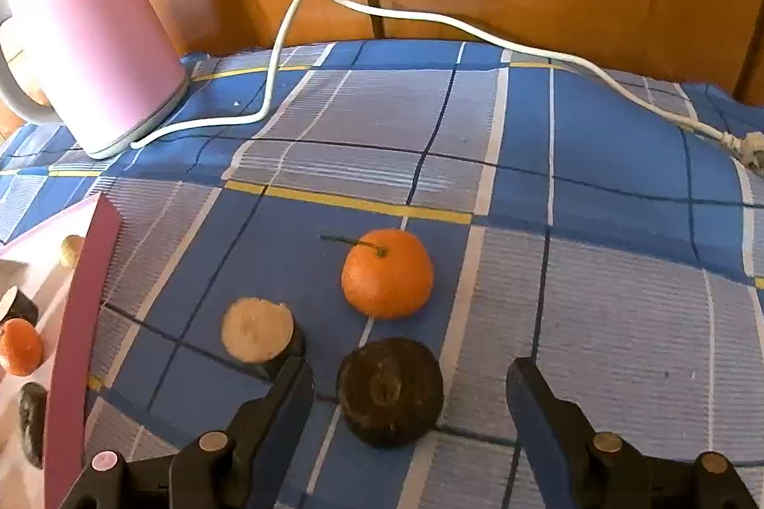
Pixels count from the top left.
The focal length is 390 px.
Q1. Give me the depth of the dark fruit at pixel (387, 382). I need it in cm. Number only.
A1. 13.9

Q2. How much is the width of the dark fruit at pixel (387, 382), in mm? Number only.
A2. 38

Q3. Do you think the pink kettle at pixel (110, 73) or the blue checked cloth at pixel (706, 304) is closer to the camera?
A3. blue checked cloth

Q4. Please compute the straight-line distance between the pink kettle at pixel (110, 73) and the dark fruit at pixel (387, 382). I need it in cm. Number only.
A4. 35.3

